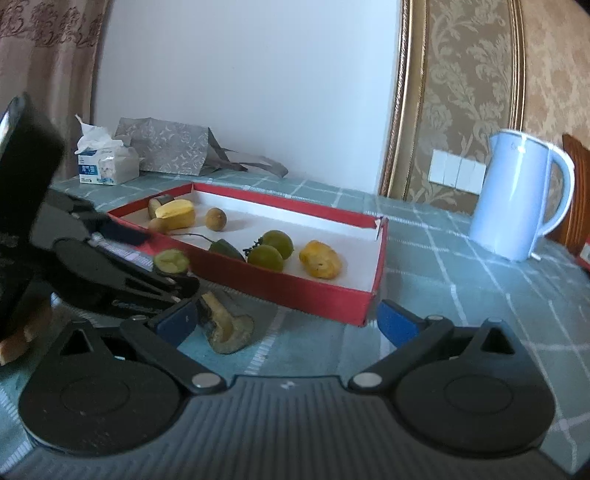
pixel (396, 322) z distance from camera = 4 inches
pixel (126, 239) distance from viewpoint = 9 inches
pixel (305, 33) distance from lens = 27 inches
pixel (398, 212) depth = 21 inches
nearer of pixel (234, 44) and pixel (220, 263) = pixel (220, 263)
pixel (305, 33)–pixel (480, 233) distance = 29 inches
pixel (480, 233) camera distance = 17 inches
